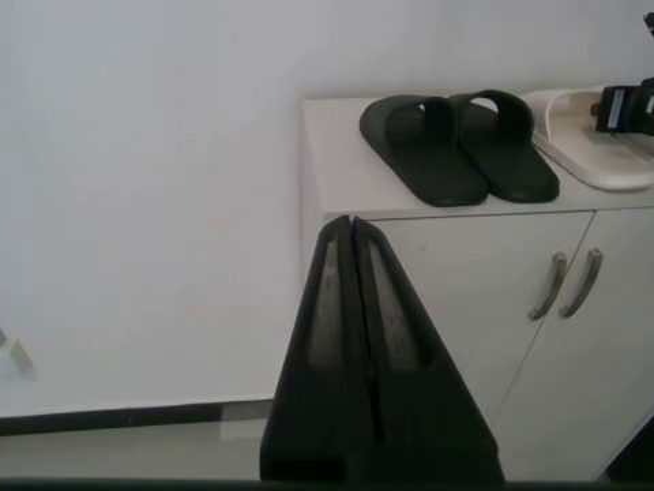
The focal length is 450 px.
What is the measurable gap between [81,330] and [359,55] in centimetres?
61.6

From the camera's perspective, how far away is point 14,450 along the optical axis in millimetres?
845

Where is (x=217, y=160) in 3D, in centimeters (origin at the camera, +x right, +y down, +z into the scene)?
(-14.5, -11.2, 58.1)

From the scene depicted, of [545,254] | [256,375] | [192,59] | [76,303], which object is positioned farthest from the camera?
[256,375]

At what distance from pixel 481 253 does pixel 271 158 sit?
316 mm

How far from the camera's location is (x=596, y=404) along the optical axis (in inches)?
23.23

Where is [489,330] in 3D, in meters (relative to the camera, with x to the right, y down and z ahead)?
(0.165, 0.087, 0.453)

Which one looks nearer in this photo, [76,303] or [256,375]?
[76,303]

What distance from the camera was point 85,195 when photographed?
0.583 metres

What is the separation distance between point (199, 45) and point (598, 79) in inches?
20.12

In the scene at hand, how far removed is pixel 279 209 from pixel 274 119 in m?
0.131

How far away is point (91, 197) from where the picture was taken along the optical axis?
586 millimetres

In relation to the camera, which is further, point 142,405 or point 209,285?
point 142,405

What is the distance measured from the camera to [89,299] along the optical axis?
0.689 metres

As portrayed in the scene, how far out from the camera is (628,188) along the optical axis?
377mm

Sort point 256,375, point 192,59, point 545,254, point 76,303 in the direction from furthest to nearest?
point 256,375, point 76,303, point 192,59, point 545,254

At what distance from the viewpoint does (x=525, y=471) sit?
0.705 m

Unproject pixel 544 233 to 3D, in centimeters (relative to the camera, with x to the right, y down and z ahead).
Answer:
(18.4, -1.0, 37.9)

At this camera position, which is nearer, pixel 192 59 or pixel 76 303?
pixel 192 59

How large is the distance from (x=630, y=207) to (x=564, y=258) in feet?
0.213

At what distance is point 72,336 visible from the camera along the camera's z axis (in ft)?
2.403

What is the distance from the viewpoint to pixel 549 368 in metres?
0.518

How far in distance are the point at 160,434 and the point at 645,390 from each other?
0.839 metres
